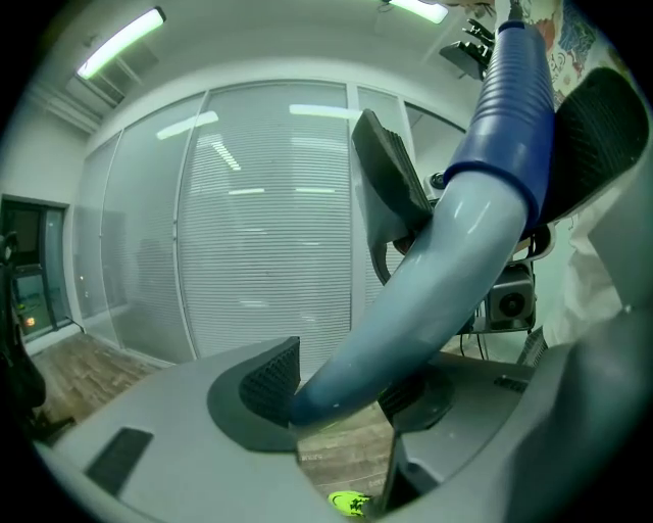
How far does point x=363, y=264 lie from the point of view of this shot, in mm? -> 997 mm
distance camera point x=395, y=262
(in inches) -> 40.7 in
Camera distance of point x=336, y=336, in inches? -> 39.9 in
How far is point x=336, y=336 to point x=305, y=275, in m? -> 0.485 m
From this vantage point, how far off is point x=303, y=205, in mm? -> 922 mm
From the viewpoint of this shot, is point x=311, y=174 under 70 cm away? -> no
